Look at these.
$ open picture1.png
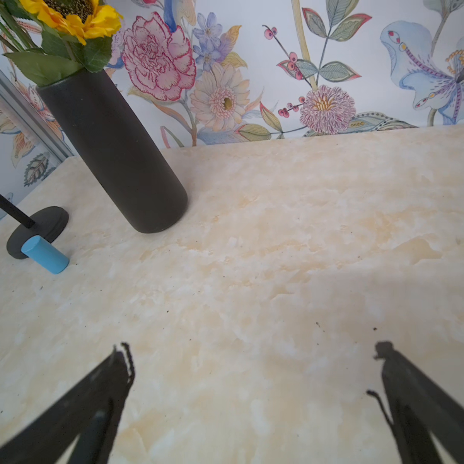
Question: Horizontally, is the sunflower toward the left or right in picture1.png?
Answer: left

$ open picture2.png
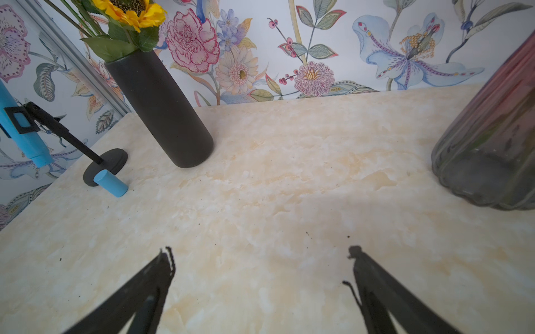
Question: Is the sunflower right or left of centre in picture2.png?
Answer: left

